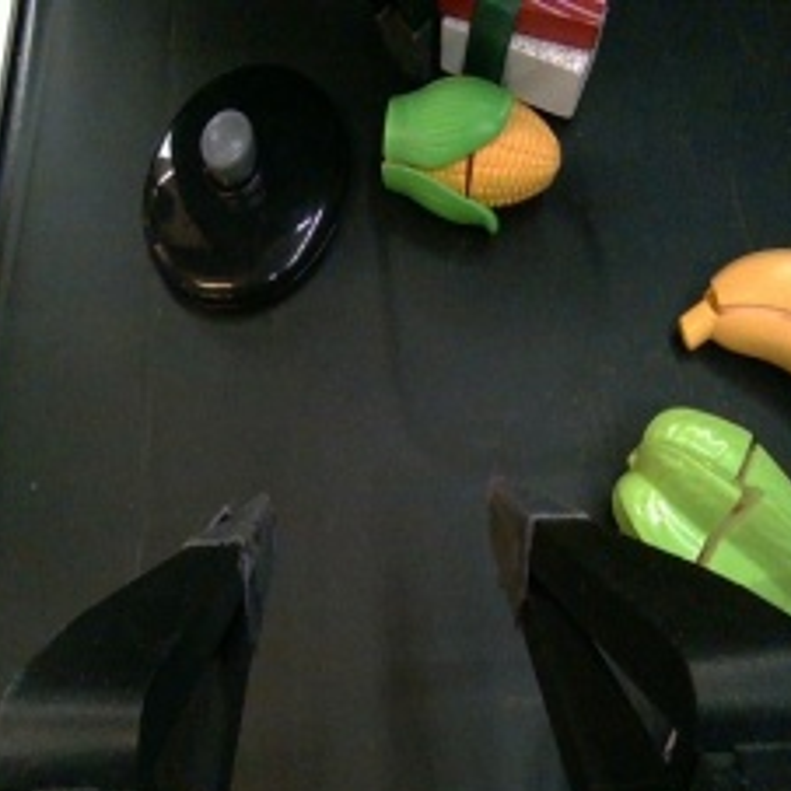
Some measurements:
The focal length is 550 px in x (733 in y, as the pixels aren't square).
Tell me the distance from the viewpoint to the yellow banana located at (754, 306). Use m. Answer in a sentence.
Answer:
The distance between the lens and the yellow banana located at (754, 306) is 0.216 m.
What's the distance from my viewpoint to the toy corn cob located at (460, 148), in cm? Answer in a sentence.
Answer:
The toy corn cob located at (460, 148) has a depth from the camera of 24.1 cm.
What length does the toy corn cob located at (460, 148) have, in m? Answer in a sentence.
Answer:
From one end to the other, the toy corn cob located at (460, 148) is roughly 0.074 m.
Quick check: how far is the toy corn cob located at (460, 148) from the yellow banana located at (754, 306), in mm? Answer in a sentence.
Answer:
The toy corn cob located at (460, 148) and the yellow banana located at (754, 306) are 128 mm apart.
